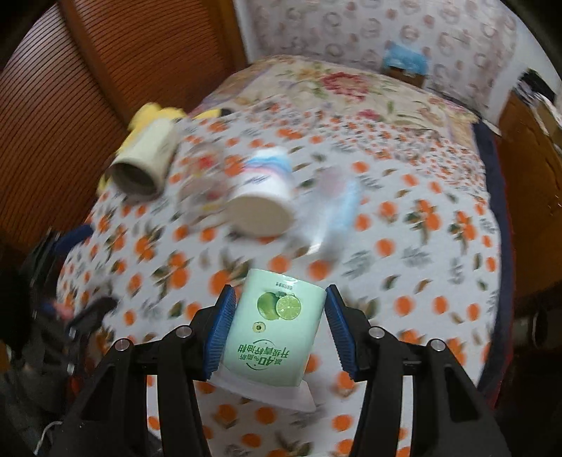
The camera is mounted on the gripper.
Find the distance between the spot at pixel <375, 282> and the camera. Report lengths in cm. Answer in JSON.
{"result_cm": 20.8}
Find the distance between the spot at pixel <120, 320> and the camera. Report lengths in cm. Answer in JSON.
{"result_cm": 21.9}
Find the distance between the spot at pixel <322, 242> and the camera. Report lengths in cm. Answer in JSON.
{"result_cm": 23.2}
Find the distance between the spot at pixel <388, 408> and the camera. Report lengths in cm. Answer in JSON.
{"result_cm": 4.2}
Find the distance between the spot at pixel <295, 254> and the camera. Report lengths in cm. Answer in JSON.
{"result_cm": 23.2}
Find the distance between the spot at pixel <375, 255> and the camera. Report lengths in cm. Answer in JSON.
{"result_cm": 22.0}
